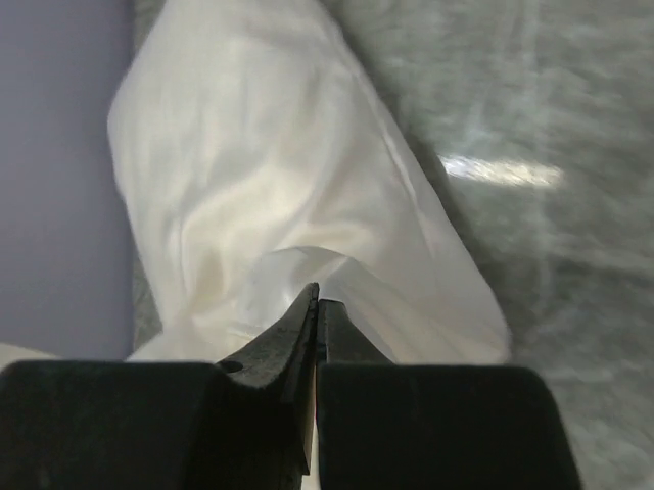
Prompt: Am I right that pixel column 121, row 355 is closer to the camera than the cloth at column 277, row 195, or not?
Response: nope

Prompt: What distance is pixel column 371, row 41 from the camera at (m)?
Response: 0.350 m

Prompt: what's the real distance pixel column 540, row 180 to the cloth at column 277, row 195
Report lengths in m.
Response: 0.190 m

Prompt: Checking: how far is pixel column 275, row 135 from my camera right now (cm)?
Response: 30.9 cm

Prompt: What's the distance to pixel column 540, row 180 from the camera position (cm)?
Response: 28.0 cm

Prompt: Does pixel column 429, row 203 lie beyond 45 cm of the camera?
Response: nope

